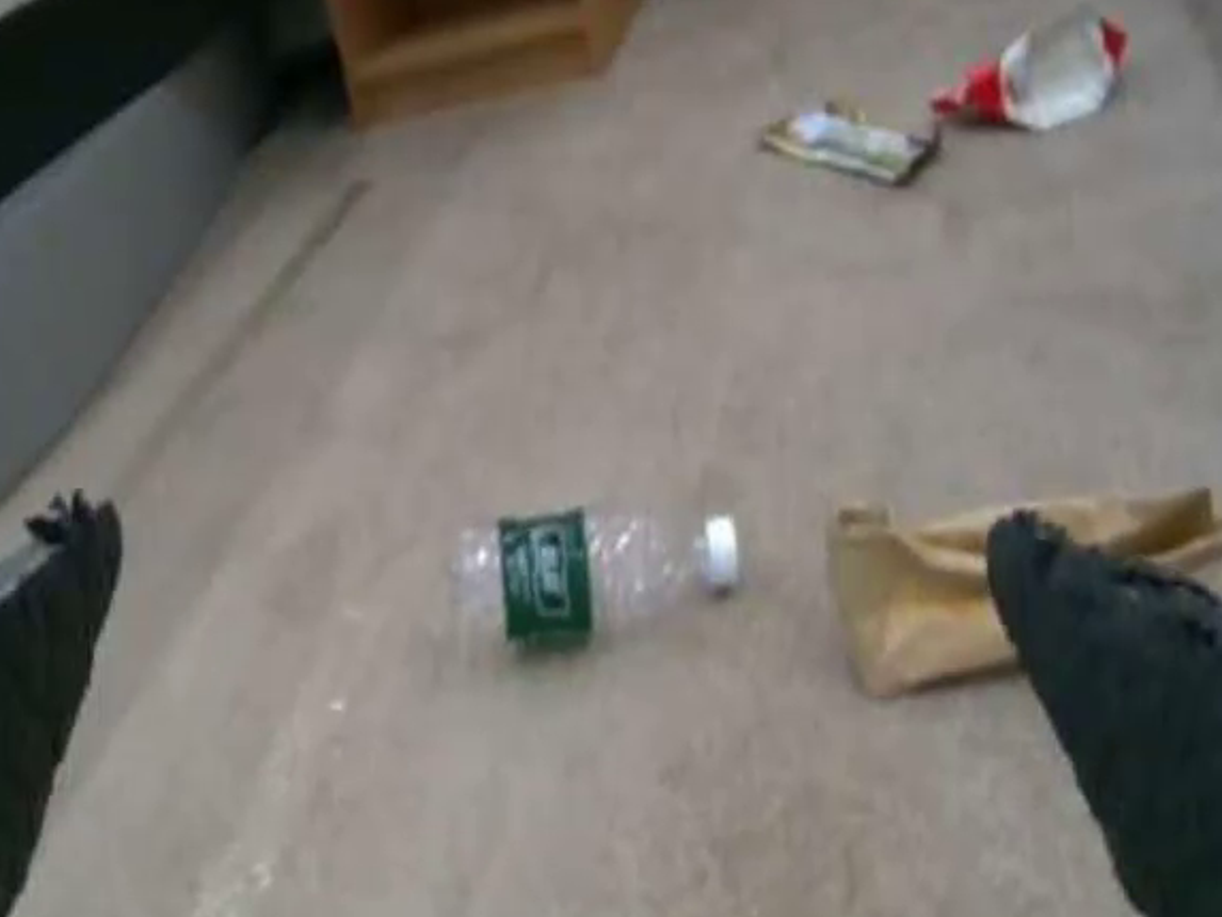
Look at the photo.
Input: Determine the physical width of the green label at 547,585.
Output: 0.052 m.
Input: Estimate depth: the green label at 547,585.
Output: 0.635 m.
